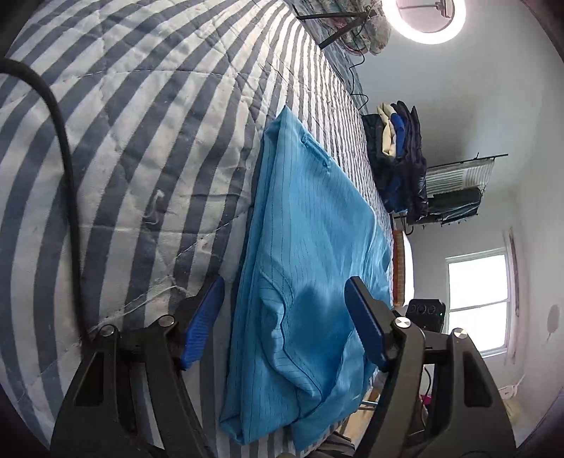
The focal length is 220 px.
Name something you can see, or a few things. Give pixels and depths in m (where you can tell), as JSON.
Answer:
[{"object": "window", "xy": [479, 299]}, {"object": "ring light", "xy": [427, 17]}, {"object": "black cable", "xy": [67, 175]}, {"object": "striped quilt", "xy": [140, 140], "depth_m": 0.095}, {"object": "bright blue garment", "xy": [310, 246], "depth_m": 0.170}]

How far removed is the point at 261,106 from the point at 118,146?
14.3cm

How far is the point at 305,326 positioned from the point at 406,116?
0.722m

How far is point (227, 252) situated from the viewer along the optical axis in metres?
0.140

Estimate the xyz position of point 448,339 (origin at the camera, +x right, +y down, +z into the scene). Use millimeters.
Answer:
(72, 51, 63)

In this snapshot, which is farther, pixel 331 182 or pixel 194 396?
pixel 331 182

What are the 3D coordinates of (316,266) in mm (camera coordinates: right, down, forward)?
(27, 34, 168)

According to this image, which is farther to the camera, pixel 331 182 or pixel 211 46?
pixel 331 182

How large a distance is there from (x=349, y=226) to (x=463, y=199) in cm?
275.5

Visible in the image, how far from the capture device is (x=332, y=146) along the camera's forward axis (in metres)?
0.314

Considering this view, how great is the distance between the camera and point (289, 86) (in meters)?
0.242

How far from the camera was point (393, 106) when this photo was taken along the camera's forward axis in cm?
61.5

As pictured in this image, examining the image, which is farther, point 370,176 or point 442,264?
point 442,264

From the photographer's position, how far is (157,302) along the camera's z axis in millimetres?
95

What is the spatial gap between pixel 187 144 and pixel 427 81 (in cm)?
205.7

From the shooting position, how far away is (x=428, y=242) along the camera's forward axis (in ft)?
9.897

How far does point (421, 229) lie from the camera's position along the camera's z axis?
310.3 cm

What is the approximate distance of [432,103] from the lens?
1420mm
